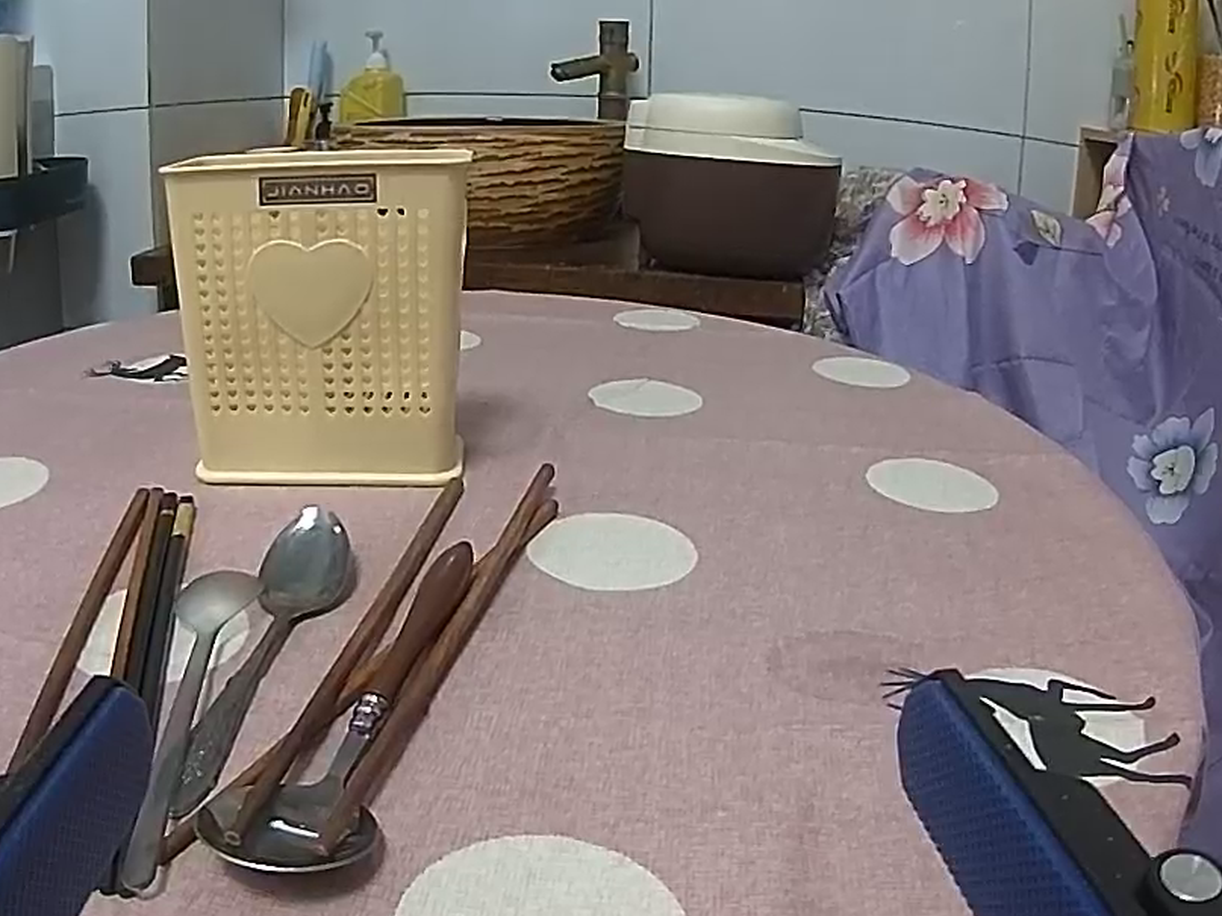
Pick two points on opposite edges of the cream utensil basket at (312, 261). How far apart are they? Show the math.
True span ≈ 13.1 cm
Edges: (182, 314), (458, 317)
Span in pixels = sqrt((458 - 182)^2 + (317 - 314)^2) = 276 px
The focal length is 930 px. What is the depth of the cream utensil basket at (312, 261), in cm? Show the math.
Distance = focal length * true span / span in pixels = 930 * 13.1 / 276 = 44.1 cm
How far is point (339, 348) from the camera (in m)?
0.427
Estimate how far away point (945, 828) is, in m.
0.094
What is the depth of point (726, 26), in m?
1.296
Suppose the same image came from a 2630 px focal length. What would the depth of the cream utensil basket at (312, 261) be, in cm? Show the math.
Distance = focal length * true span / span in pixels = 2630 * 13.1 / 276 = 124.8 cm
